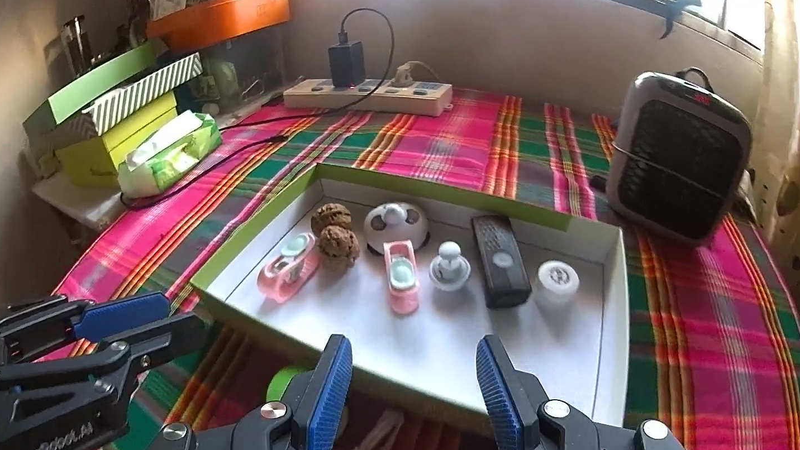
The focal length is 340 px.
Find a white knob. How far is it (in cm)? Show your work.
Position in the image: (450, 266)
Opposite edges: (437, 249), (460, 289)
Size in the image = sqrt((460 - 437)**2 + (289 - 249)**2) = 46 px
True size ~ 2.8 cm
Distance = focal length * true size / size in the image = 340 * 2.8 / 46 = 20.7 cm
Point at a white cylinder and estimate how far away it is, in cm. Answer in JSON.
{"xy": [556, 282], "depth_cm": 19.1}
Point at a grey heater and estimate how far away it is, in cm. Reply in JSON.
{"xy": [679, 157], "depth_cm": 19.4}
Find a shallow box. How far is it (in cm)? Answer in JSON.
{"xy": [257, 229], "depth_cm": 22.5}
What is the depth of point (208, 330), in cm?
19.5
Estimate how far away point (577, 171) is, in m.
0.323
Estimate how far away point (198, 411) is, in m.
0.155
